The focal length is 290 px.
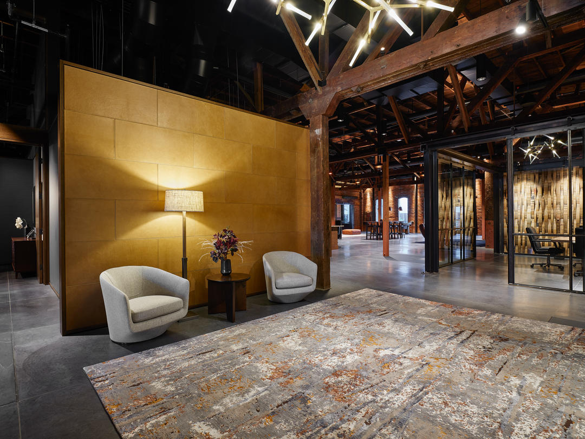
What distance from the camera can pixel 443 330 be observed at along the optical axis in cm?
336

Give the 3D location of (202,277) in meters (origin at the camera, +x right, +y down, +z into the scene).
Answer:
(-1.37, 0.89, 4.48)

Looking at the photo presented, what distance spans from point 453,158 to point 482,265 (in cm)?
309

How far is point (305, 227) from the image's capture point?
5977 mm

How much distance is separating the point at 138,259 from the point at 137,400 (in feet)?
6.98

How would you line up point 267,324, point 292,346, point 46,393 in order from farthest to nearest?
point 267,324 → point 292,346 → point 46,393

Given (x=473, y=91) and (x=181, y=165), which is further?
(x=473, y=91)

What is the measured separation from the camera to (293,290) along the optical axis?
445 centimetres

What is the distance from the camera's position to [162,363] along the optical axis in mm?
2652

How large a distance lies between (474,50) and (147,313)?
16.4 ft

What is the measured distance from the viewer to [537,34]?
130 inches

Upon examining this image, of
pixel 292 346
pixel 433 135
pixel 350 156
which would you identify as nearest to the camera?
pixel 292 346

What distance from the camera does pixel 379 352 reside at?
282 centimetres

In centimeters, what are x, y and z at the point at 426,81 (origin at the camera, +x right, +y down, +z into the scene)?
(272, -280, 594)

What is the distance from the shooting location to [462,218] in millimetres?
8594

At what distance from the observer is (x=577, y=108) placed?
204 inches

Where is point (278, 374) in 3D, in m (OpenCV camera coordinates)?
(-0.12, 1.29, 2.43)

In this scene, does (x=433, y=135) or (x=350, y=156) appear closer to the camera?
(x=433, y=135)

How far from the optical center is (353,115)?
1020 cm

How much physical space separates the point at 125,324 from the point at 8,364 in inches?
39.6

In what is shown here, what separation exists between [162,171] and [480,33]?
4429 mm

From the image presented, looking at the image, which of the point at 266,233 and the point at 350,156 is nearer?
the point at 266,233

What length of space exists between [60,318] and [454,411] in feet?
14.1
